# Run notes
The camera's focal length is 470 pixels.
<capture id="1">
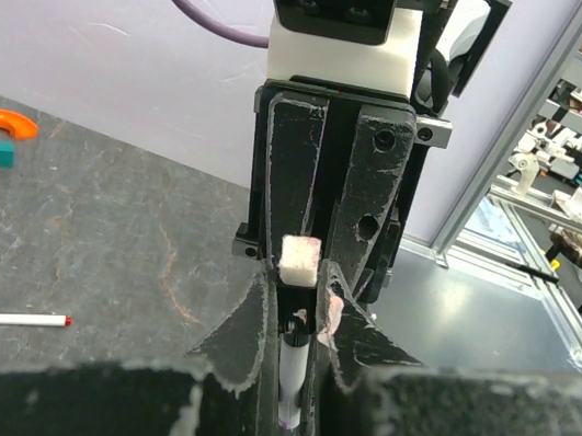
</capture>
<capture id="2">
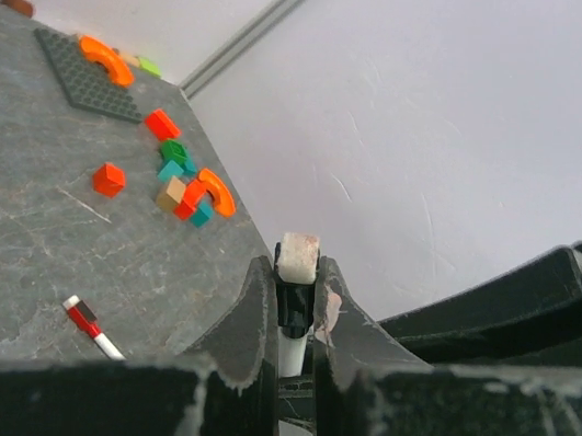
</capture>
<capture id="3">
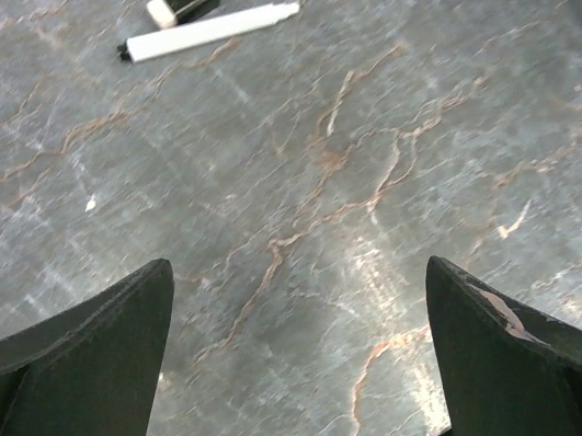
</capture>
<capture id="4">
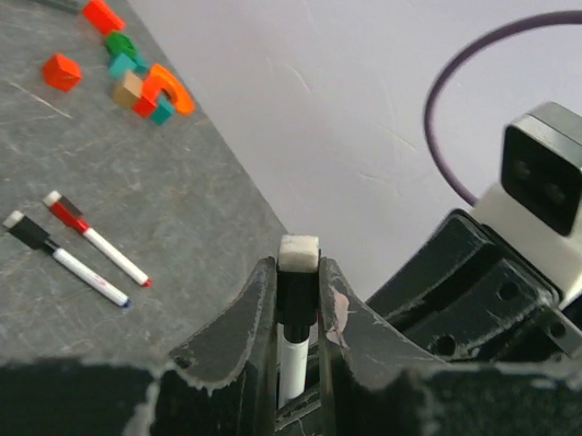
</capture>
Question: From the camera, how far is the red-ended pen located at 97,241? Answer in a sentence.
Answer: The depth of the red-ended pen located at 97,241 is 41.0 centimeters.

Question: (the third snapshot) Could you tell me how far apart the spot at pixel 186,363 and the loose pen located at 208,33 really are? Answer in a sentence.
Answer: In the real scene, the spot at pixel 186,363 and the loose pen located at 208,33 are separated by 14.3 centimeters, point to point.

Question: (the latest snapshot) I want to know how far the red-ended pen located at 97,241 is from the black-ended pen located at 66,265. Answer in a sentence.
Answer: The black-ended pen located at 66,265 lies at a distance from the red-ended pen located at 97,241 of about 4.4 centimeters.

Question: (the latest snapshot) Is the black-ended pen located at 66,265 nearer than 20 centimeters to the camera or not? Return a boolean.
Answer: False

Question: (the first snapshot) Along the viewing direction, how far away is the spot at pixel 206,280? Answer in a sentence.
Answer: The z-distance from the camera to the spot at pixel 206,280 is 59.3 centimeters.

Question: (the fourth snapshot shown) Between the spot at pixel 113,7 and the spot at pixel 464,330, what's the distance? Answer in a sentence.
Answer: Going straight from the spot at pixel 113,7 to the spot at pixel 464,330 covers 78.2 centimeters.

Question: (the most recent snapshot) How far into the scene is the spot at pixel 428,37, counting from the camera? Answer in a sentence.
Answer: The picture puts the spot at pixel 428,37 at a depth of 73.3 centimeters.

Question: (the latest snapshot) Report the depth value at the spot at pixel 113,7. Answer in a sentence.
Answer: The estimated depth of the spot at pixel 113,7 from the camera is 76.4 centimeters.

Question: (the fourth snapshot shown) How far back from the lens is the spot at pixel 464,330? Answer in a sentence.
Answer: The distance from the camera to the spot at pixel 464,330 comes out to 18.2 centimeters.

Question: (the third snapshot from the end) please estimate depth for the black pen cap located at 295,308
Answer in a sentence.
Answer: Looking through the camera, the black pen cap located at 295,308 is about 10.4 centimeters away.

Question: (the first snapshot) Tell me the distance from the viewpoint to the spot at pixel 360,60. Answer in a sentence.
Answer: The camera sees the spot at pixel 360,60 at a depth of 18.3 centimeters.

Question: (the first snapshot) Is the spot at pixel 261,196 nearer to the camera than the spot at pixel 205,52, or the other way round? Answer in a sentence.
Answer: Of the spot at pixel 261,196 and the spot at pixel 205,52, the one nearer the lens is the spot at pixel 261,196.

